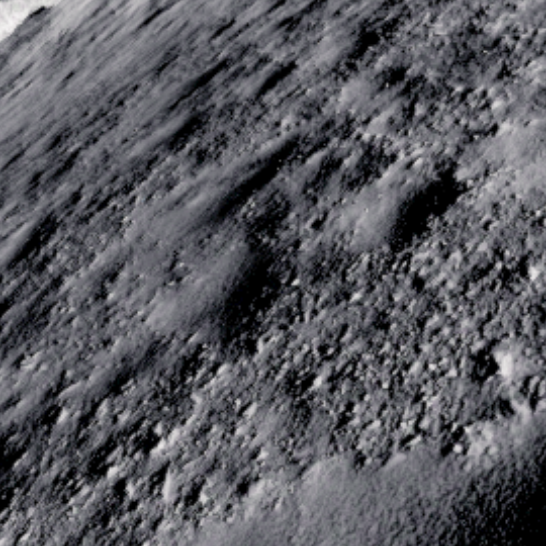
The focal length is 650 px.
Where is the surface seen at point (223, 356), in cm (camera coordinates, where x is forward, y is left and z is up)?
(363, 29, -50)

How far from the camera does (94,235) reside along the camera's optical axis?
641cm

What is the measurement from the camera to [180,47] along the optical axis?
462 inches

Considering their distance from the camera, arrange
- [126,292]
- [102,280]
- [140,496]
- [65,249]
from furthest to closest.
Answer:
[65,249] → [102,280] → [126,292] → [140,496]

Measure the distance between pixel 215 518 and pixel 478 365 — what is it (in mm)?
1288

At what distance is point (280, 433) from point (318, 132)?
3362mm

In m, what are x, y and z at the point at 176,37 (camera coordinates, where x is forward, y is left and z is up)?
(12.54, 1.76, 4.09)

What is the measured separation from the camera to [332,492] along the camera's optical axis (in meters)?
2.47

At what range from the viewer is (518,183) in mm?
3669

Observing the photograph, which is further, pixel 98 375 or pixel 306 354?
pixel 98 375

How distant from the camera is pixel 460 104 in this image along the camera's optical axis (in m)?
4.81

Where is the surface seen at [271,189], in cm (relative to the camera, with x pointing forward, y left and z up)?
(520, 2, 60)

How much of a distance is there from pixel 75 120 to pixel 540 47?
27.3 ft

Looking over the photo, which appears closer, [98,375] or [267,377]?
[267,377]

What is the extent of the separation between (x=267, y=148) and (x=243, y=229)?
1.34 m

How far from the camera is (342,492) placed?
2451mm

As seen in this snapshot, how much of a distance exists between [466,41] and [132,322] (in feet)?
11.6

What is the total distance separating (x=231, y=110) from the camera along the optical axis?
746 cm

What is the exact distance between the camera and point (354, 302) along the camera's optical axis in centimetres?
347

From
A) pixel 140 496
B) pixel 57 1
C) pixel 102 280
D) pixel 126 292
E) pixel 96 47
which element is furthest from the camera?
pixel 57 1

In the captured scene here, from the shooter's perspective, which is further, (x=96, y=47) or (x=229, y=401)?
(x=96, y=47)

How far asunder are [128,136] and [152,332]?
16.9 ft

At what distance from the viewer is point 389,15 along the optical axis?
737cm
